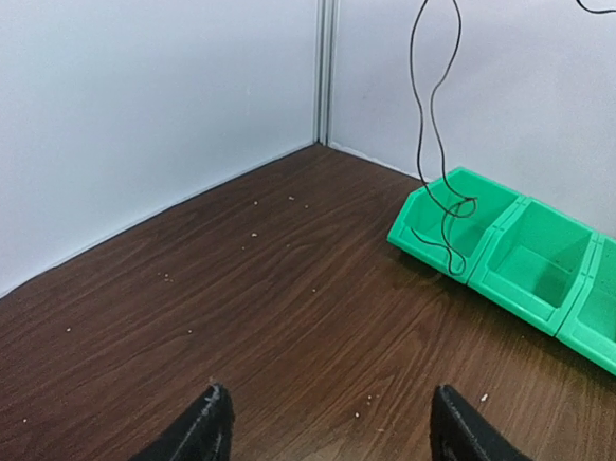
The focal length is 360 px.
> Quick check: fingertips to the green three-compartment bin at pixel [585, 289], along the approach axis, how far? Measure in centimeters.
18.9 cm
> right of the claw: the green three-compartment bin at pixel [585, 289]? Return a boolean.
true
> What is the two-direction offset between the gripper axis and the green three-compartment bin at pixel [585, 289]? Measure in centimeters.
27.2 cm to the right, then 10.7 cm down
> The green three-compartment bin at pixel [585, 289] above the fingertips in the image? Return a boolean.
true
